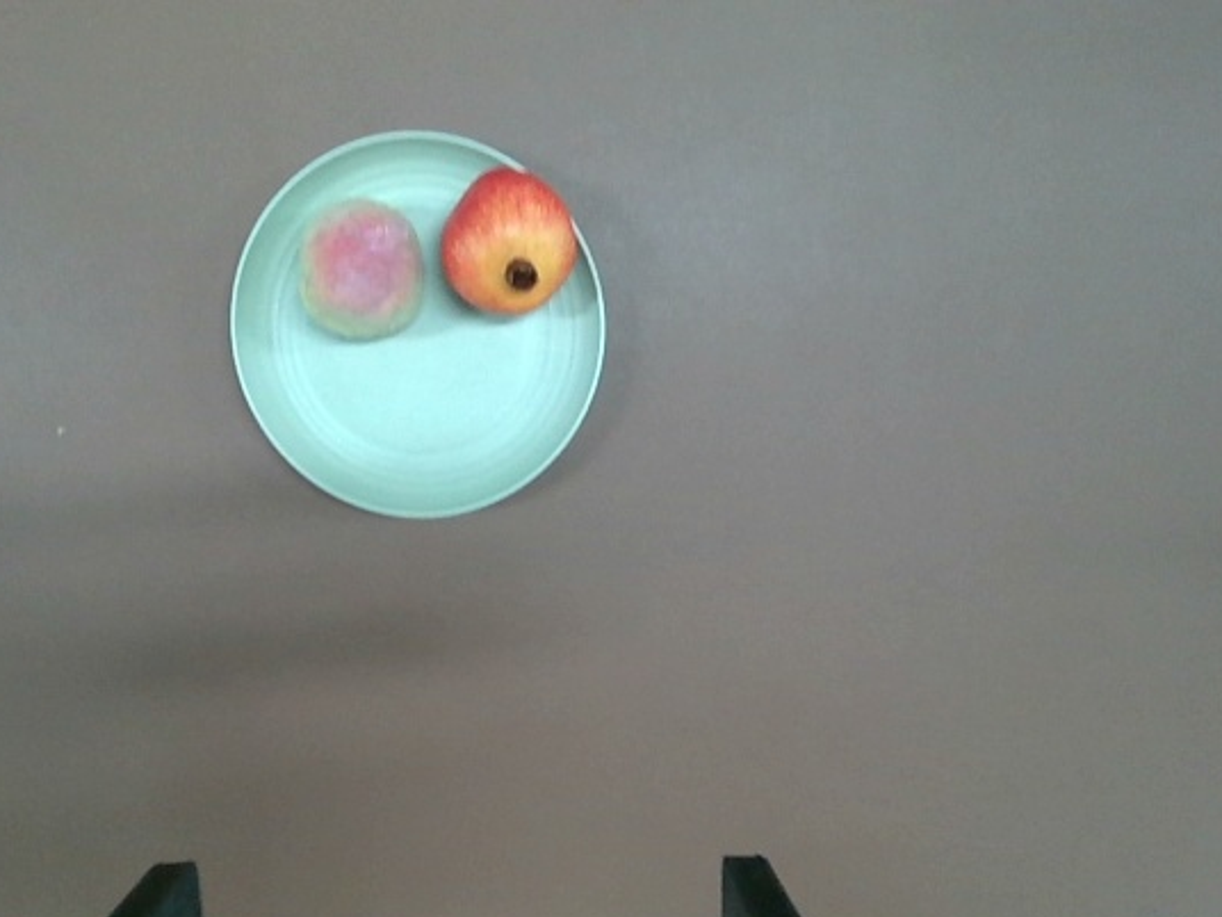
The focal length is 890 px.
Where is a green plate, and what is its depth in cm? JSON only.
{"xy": [432, 420], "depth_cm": 55.7}
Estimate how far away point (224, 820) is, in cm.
62.7
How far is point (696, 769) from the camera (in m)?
0.620
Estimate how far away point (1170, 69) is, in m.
0.518
